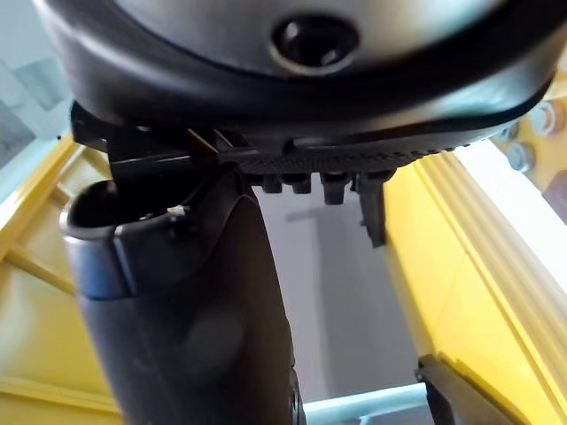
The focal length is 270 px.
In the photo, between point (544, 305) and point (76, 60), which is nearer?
point (76, 60)

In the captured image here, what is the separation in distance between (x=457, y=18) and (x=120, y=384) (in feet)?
0.31

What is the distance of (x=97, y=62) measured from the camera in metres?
0.05

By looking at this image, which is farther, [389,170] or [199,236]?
[389,170]

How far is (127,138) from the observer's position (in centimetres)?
6.0

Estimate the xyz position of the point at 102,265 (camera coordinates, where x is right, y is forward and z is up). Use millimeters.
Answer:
(-36, 52, -9)

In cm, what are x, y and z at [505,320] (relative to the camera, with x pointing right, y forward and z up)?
(9.2, 11.3, -4.4)

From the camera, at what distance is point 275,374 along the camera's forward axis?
77 mm

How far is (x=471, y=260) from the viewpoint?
0.12 m

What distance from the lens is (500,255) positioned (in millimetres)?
115

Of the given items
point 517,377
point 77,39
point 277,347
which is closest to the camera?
point 77,39

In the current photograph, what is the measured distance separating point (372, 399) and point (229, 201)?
0.19 meters

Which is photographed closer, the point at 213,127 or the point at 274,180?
the point at 213,127

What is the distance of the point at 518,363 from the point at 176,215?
14.2 centimetres

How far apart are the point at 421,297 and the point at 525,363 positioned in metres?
0.09

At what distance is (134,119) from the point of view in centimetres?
5.7

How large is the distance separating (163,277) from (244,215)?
0.03m

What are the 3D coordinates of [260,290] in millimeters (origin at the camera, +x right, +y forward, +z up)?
(-8, 74, -20)

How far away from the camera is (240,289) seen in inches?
2.54

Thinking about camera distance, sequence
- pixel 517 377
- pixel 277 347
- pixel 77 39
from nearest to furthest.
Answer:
pixel 77 39 < pixel 277 347 < pixel 517 377

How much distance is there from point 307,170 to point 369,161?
0.02m

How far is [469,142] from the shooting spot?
68 millimetres

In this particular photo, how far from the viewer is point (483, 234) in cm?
11.6
